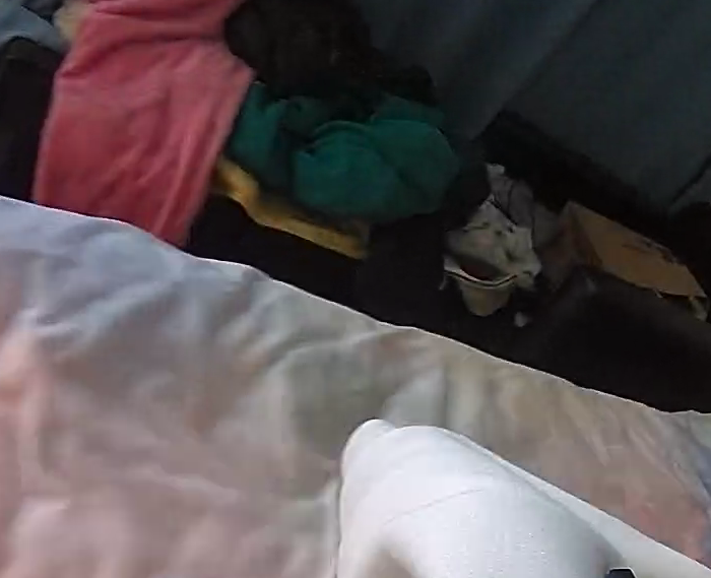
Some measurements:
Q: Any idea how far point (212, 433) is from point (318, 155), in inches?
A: 26.6 inches
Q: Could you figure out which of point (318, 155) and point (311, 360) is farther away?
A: point (318, 155)
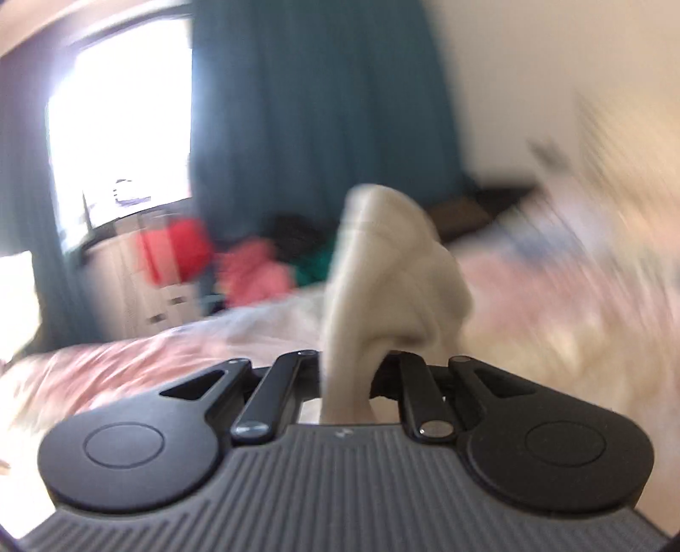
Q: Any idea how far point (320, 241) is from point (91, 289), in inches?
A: 52.3 inches
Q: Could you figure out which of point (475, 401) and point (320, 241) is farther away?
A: point (320, 241)
